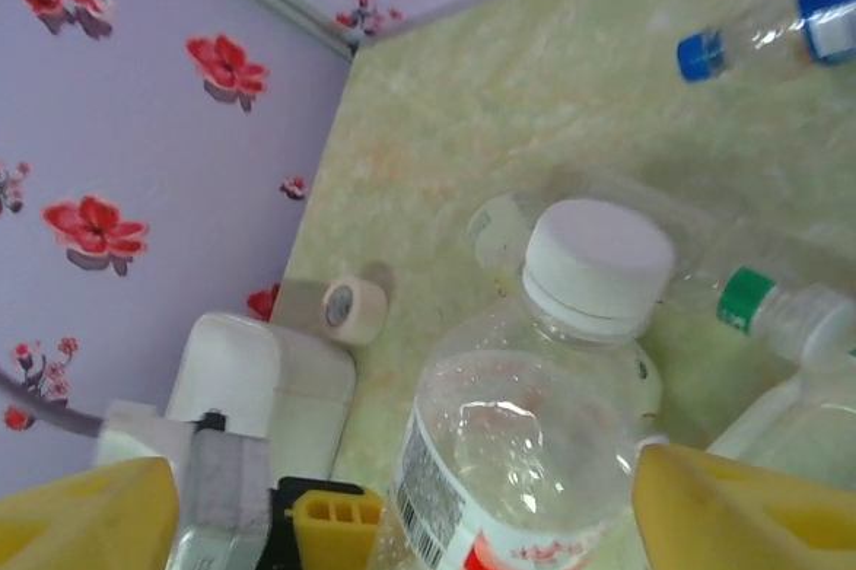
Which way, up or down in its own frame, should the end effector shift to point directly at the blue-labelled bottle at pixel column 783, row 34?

up

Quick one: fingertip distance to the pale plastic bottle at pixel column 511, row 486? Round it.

roughly 3 inches

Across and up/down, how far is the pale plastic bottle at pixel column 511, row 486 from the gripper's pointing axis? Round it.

1 inch to the right; 2 inches down

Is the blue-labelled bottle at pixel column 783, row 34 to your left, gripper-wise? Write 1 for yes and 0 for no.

0

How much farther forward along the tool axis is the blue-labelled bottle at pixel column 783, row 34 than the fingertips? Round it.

roughly 11 inches

